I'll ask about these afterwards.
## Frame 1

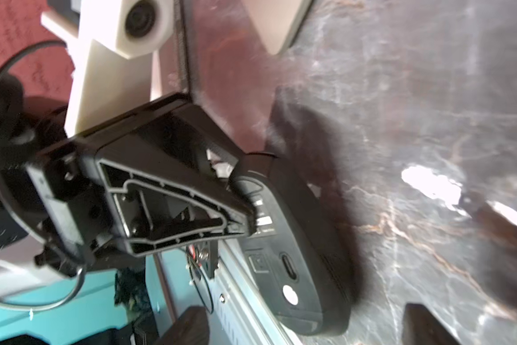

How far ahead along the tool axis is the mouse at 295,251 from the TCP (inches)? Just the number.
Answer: 1.7
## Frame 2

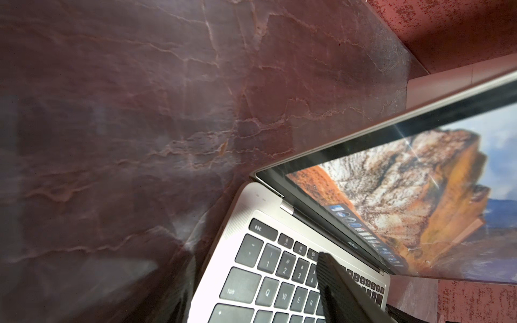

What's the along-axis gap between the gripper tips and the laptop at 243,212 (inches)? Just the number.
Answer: 0.9
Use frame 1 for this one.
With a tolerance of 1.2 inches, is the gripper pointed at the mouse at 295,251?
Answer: yes
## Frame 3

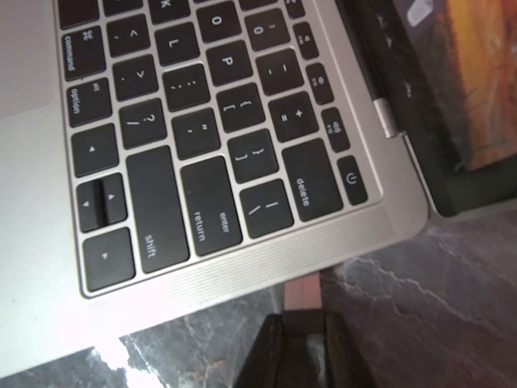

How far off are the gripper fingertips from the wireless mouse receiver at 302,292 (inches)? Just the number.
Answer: 0.5
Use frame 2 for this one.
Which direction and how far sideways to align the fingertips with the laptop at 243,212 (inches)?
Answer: left 0.3
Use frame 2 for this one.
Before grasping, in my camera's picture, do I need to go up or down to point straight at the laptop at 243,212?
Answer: up
